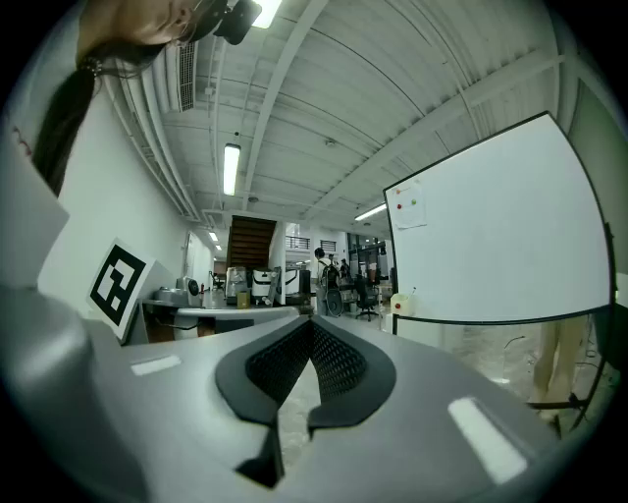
From the camera's viewpoint, the farther of the point at [366, 255] and the point at [391, 190] is the point at [366, 255].
The point at [238, 239] has a depth from the camera of 3.87 m.
The image puts the point at [325, 172] at a depth of 2.36 m.
The range from the camera to the point at [377, 263] is 4.73 m.
The vector from the point at [325, 172] to the point at [391, 190] has a length of 1.75 m.
In this image, the depth of the point at [353, 199] is roughly 3.24 m.
The point at [235, 236] has a depth from the camera of 3.78 m.
distance from the point at [377, 263] to the point at [353, 199] is roughly 2.51 m
